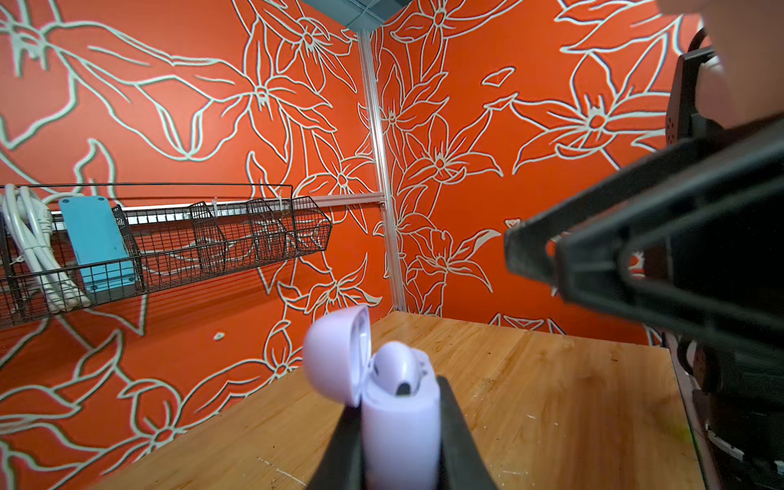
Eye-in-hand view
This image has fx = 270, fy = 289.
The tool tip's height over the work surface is 0.265 meters.
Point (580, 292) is 0.298 meters above the work surface.
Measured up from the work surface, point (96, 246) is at 0.341 meters.
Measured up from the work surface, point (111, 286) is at 0.287 meters.
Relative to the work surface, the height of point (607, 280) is 0.300 meters.
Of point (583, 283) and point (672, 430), point (672, 430) is lower.
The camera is 0.323 meters above the work surface.
